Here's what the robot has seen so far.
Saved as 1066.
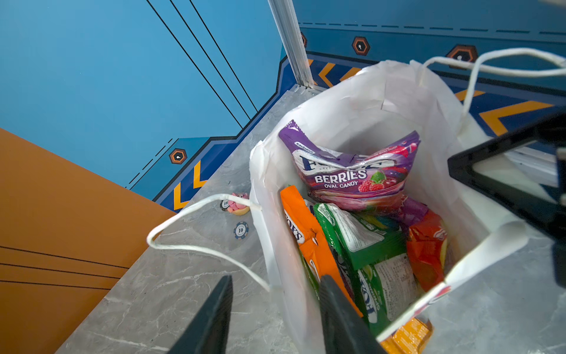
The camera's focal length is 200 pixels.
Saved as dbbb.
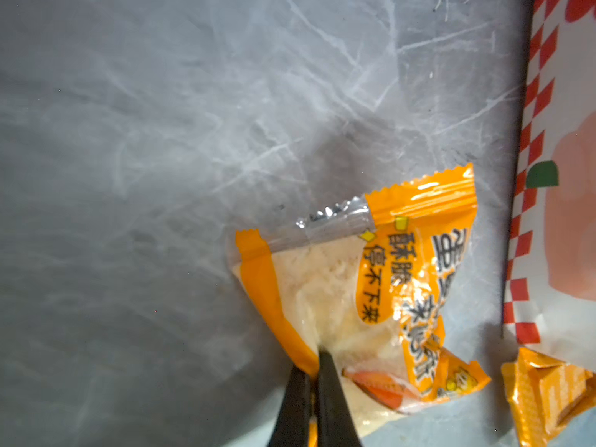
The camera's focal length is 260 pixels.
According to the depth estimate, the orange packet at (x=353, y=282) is 90mm from the camera.
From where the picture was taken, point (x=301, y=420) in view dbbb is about 65mm away.
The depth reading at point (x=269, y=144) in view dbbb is 97mm.
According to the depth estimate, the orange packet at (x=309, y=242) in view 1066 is 193mm from the camera.
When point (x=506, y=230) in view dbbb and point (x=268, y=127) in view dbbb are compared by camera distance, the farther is point (x=506, y=230) in view dbbb.
